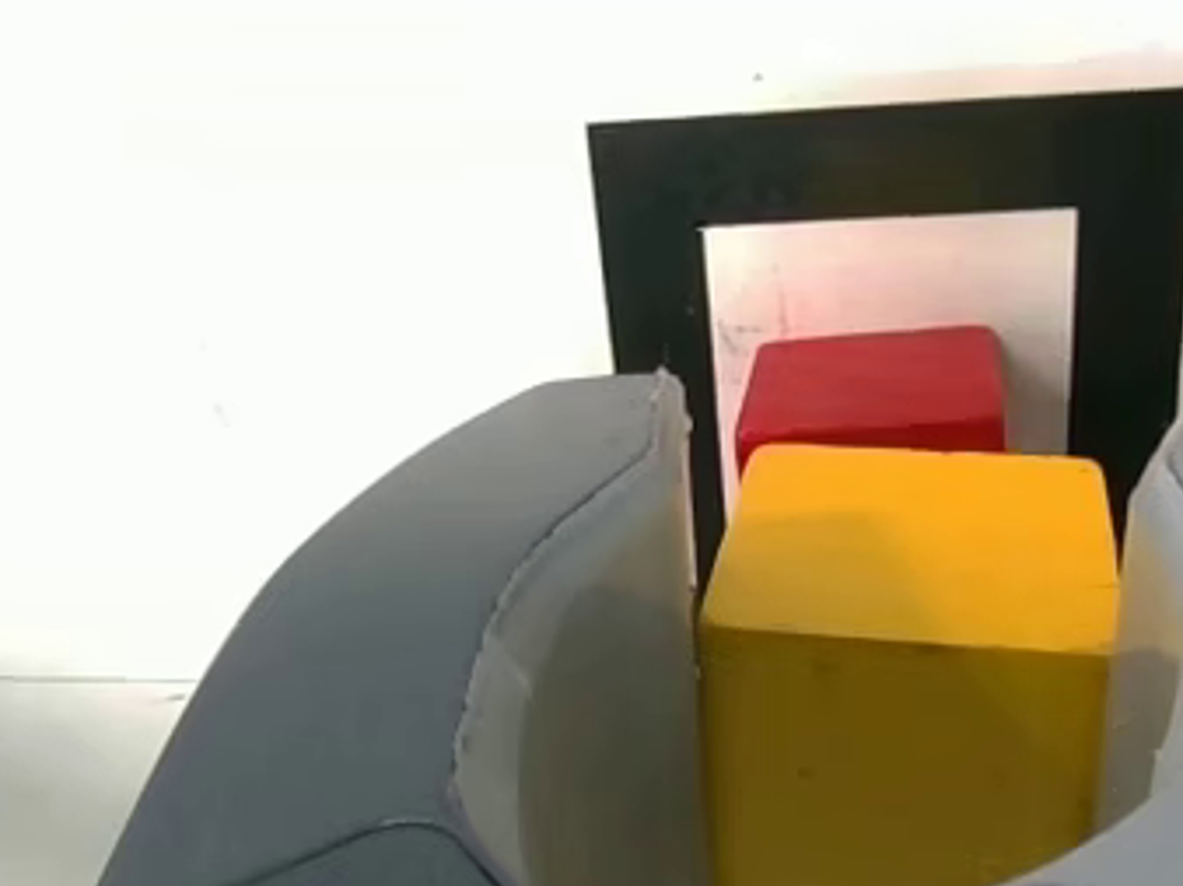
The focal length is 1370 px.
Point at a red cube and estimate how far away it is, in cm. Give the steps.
Pixel: (922, 390)
Edge pixels: (743, 404), (1001, 387)
Size in the image = √((1001 − 743)² + (404 − 387)²) = 259 px
True size ≈ 4.0 cm
Depth = focal length × true size ÷ size in the image = 1370 × 4.0 ÷ 259 = 21.2 cm
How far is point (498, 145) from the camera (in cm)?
23.0
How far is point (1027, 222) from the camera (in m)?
0.22
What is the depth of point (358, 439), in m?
0.26
